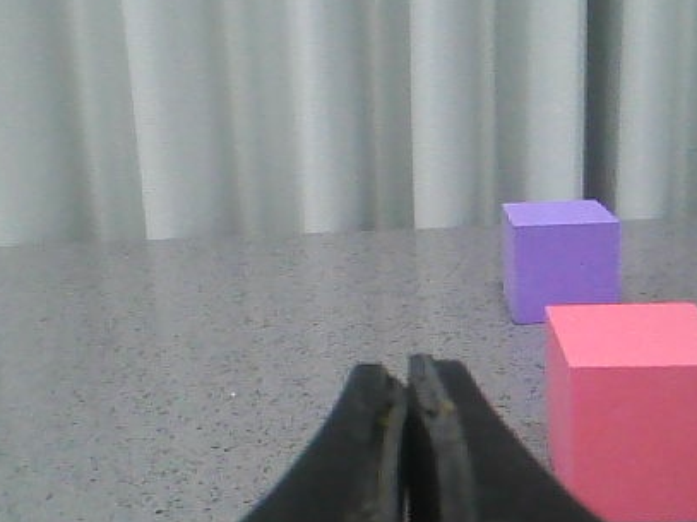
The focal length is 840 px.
The estimated depth of the surface at (653, 154) from the camera is 27.7 inches.
As for the purple cube near (560, 257) and the pinkish-red cube near (646, 411), the farther away is the purple cube.
Measured from the camera, the surface at (434, 380) is 4.4 inches away.
The estimated depth of the surface at (341, 185) from the camera is 28.7 inches.
